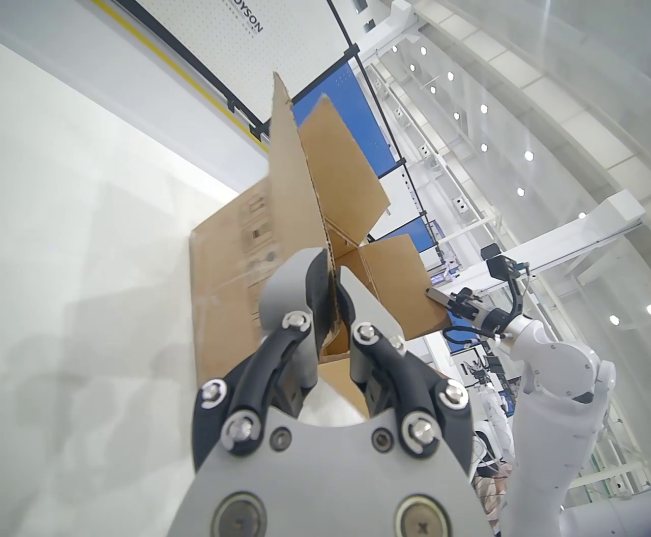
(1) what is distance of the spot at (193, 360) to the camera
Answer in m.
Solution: 0.29
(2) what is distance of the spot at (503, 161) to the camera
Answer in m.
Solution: 5.63
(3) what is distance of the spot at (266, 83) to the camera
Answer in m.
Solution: 2.02
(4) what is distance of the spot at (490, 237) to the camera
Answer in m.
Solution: 6.12
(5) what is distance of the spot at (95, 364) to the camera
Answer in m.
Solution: 0.21
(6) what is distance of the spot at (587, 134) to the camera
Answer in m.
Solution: 3.72
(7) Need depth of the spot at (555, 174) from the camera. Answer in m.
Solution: 4.51
